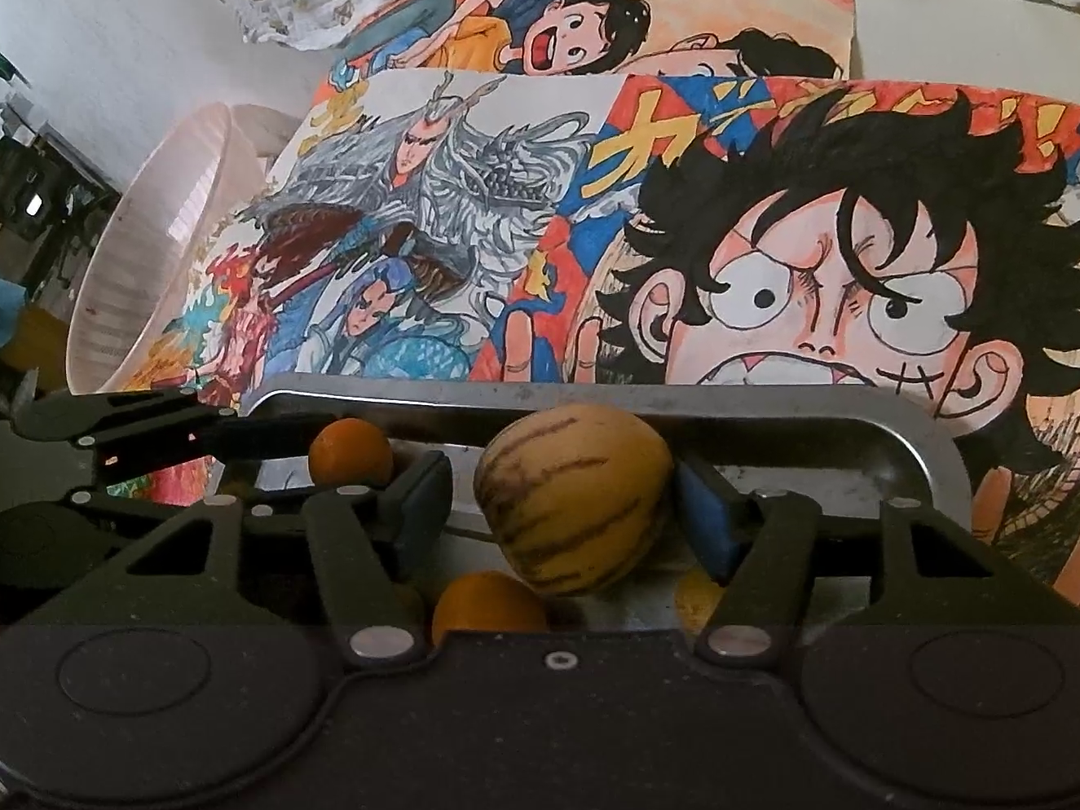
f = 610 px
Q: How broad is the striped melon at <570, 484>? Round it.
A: 4 centimeters.
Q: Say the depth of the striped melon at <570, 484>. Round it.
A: 12 centimeters.
